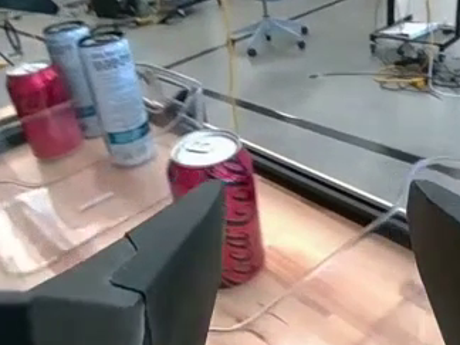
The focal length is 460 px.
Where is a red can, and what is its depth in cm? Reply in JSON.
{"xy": [37, 91], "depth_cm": 56.3}
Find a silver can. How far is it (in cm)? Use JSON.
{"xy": [107, 60], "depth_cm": 50.6}
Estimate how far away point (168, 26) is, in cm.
461.6
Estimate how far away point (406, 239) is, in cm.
40.2
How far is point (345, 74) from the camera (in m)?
3.038
